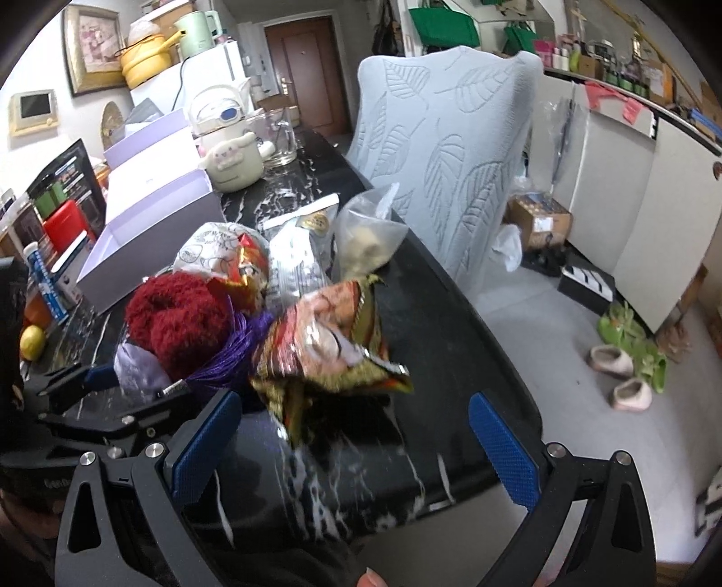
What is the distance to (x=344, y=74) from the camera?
2739 millimetres

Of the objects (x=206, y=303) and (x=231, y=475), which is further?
(x=206, y=303)

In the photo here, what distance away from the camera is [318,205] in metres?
0.21

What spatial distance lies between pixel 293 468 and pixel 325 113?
417.8 cm

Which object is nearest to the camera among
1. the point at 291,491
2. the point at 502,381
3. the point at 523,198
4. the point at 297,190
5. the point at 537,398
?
the point at 291,491

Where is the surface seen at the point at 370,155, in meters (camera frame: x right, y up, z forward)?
(0.031, 0.320, 0.520)

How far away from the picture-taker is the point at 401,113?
414 mm

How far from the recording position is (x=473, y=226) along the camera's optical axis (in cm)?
33.0

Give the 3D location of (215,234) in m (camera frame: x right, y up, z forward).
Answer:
(-0.118, 0.062, 0.208)

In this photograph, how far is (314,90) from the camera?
9.583ft

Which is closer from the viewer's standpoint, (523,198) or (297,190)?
(297,190)

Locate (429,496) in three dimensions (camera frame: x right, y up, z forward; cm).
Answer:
(3.6, -9.1, 11.0)

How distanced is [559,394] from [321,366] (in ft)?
3.46

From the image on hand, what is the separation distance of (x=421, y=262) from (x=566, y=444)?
0.93 m

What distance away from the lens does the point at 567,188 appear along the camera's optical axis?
1051mm

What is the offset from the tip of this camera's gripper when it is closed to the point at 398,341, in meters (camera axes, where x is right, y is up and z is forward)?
(0.026, 0.016, 0.044)

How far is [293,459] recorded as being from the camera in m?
0.13

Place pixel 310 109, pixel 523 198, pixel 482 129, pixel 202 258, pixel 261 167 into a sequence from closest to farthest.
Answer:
pixel 202 258 < pixel 482 129 < pixel 261 167 < pixel 523 198 < pixel 310 109

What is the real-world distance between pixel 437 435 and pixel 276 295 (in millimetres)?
124

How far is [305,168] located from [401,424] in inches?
17.14

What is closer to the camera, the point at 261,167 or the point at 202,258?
the point at 202,258

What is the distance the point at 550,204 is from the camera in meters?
1.17

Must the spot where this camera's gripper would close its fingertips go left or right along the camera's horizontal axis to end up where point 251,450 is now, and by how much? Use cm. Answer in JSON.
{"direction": "left", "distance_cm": 6.0}

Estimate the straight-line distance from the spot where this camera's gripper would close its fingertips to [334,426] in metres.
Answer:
0.03

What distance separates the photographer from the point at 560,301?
1050 mm

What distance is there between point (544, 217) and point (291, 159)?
124.7 centimetres

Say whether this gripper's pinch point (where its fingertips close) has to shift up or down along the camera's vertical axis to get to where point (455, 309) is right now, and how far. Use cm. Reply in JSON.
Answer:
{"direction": "up", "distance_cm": 3.5}
